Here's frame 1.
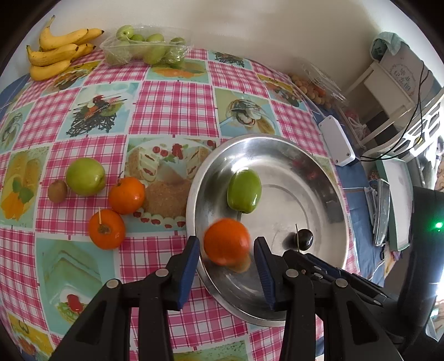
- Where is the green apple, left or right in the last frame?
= left
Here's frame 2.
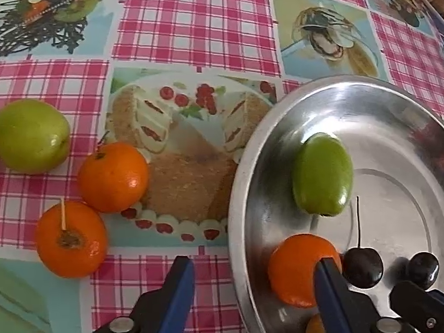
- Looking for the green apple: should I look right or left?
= left
